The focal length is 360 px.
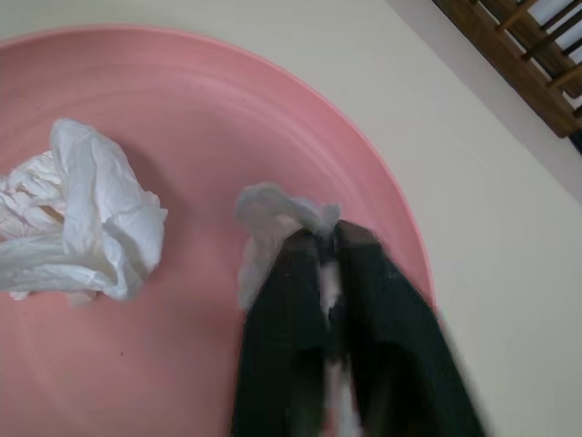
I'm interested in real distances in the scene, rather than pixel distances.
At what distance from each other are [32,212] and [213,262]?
0.205 ft

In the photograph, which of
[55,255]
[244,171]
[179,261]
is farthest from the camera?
[244,171]

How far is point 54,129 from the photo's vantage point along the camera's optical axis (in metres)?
0.11

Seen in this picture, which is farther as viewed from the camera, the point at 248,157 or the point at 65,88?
the point at 248,157

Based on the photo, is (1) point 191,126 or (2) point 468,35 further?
(2) point 468,35

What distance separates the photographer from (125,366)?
115 millimetres

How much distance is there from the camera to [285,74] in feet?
0.57

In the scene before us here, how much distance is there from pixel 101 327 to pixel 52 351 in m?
0.01

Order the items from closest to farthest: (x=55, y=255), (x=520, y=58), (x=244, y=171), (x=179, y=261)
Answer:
1. (x=55, y=255)
2. (x=179, y=261)
3. (x=244, y=171)
4. (x=520, y=58)

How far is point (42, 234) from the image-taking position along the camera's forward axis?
0.11 meters

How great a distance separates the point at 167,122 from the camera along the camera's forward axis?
15.5 centimetres

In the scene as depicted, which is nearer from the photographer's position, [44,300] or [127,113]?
[44,300]

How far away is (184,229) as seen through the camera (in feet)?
0.46

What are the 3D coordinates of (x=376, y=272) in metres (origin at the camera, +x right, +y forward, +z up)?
(0.017, 0.069, -0.011)

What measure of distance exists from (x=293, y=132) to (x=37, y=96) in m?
0.11

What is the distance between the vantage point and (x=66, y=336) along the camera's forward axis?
0.11 m

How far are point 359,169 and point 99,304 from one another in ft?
0.45

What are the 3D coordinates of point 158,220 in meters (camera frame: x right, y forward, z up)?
(-0.041, 0.114, -0.002)

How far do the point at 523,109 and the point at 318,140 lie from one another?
0.32 metres

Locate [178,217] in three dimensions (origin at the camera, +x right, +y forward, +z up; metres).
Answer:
(-0.043, 0.142, -0.001)

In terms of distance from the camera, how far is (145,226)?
0.358ft

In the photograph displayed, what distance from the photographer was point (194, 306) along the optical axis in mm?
129
